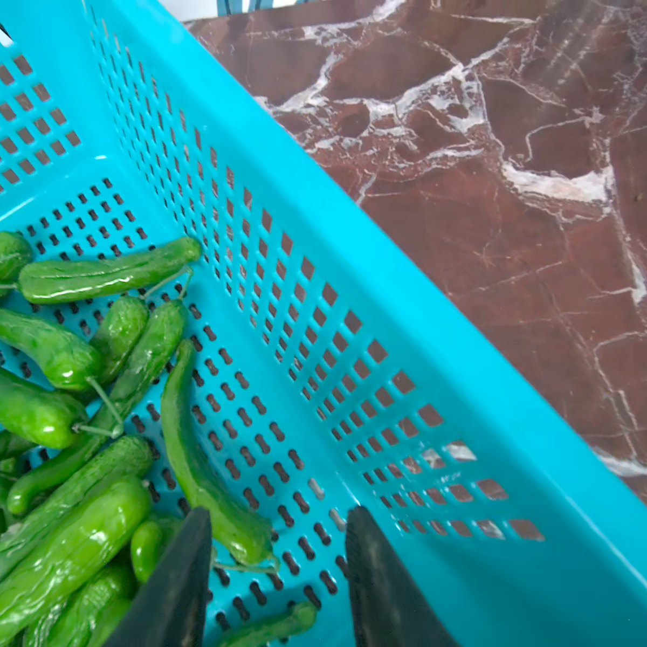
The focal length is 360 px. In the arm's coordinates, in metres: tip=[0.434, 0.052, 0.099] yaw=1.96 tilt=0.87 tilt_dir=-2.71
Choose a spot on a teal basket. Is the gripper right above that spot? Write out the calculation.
Teal basket: pixel (412, 313)
Where the gripper would land: (285, 509)
Offset right in the picture ≈ 0.033 m
Offset up in the picture ≈ 0.047 m
Picture right, in the arm's axes = (cos(yaw), sin(yaw)) = (cos(1.96), sin(1.96)) = (-0.379, 0.925)
Picture up, in the arm's axes = (-sin(yaw), cos(yaw)) = (-0.925, -0.379)
Move = offset right × picture right + offset up × picture up = 0.033 × (-0.379, 0.925) + 0.047 × (-0.925, -0.379) = (-0.056, 0.013) m
Goal = tip + move = (0.434, 0.052) + (-0.056, 0.013) = (0.378, 0.065) m
Distance to move = √((-0.056)² + 0.013²) = 0.057 m
Lined up (within 0.02 m)? 0.057 ≥ 0.02, so no
